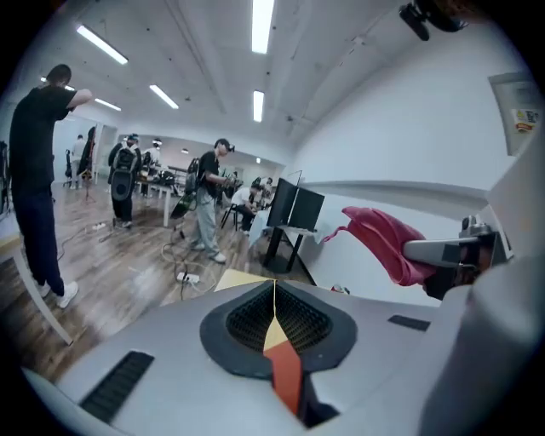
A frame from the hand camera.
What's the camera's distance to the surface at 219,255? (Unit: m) 1.646 meters
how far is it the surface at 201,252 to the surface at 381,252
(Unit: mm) 2011 millimeters
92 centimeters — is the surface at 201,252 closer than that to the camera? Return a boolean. False
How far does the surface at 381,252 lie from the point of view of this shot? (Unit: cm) 13.8 centimeters
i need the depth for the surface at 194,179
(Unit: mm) 1377 millimeters
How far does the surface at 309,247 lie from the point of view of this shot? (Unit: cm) 207.6 centimeters
